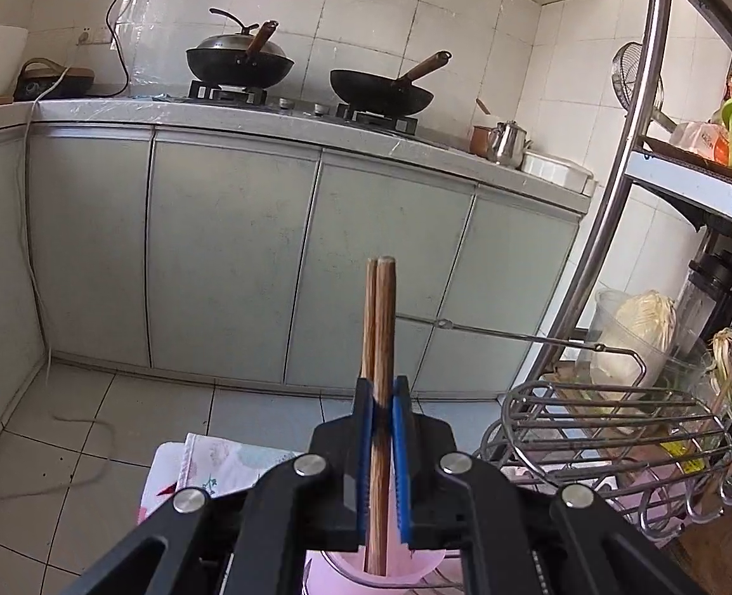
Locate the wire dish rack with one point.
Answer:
(602, 424)

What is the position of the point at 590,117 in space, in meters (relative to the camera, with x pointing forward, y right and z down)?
(0.999, 0.708, -0.572)

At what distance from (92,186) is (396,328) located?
2.939 feet

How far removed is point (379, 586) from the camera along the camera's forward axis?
0.452ft

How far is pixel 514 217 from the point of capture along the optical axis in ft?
3.268

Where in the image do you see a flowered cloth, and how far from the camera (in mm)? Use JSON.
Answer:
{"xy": [221, 462], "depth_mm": 322}

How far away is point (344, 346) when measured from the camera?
109.5cm

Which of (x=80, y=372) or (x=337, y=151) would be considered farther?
(x=80, y=372)

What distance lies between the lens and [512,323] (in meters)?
1.166

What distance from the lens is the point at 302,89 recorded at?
124.5 centimetres

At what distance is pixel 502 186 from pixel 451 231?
181 mm

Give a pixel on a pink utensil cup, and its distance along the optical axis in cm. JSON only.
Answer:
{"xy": [370, 581], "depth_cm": 13.8}

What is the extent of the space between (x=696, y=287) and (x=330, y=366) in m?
0.944

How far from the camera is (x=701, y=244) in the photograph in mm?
593

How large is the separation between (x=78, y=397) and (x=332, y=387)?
0.781 meters

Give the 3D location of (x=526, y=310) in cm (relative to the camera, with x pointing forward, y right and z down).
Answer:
(115.6, 50.3, 4.2)

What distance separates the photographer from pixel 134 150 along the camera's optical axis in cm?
74.0

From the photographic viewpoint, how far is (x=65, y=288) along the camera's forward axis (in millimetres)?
846

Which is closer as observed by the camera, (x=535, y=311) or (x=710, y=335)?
(x=710, y=335)

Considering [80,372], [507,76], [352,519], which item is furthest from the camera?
[507,76]
